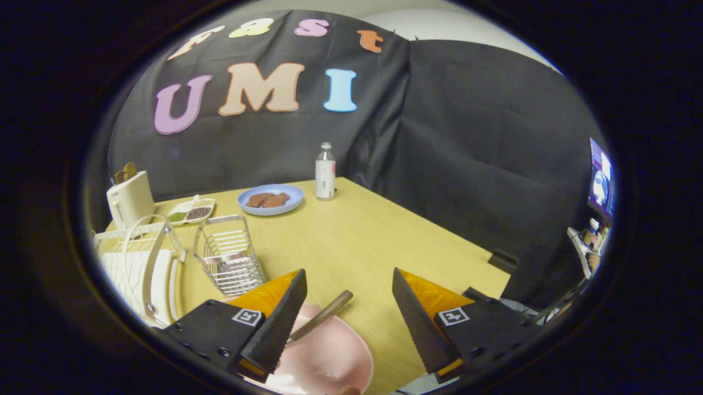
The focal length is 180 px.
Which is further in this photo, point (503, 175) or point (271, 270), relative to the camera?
point (503, 175)

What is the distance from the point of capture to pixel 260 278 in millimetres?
204

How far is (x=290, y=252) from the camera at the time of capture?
32.3 centimetres

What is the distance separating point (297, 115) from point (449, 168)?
0.84 meters

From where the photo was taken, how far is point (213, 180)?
0.63 meters

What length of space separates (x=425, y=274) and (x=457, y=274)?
0.07m

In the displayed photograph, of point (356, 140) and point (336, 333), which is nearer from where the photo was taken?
point (336, 333)

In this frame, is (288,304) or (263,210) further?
(263,210)

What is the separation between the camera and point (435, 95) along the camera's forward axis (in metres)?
0.81

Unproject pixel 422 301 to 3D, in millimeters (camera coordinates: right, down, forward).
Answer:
(40, 66, 87)

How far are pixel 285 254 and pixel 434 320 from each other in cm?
30.8

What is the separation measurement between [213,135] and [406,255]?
884 mm

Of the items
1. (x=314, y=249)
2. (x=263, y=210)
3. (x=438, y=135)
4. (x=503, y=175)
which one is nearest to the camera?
(x=314, y=249)

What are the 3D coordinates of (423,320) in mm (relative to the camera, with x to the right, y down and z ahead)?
(34, 67, 68)

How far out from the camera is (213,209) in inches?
17.32

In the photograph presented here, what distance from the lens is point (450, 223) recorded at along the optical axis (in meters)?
0.90

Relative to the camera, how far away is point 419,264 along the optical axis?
11.90 inches

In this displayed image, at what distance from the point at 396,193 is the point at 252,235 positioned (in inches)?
39.40

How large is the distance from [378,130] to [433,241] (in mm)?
906

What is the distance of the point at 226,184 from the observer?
685 millimetres

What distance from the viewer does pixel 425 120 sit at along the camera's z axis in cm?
91.6

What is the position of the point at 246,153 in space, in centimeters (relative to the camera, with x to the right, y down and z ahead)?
(-49.7, -27.1, 68.5)

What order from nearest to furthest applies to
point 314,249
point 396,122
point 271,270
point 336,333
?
point 336,333 → point 271,270 → point 314,249 → point 396,122
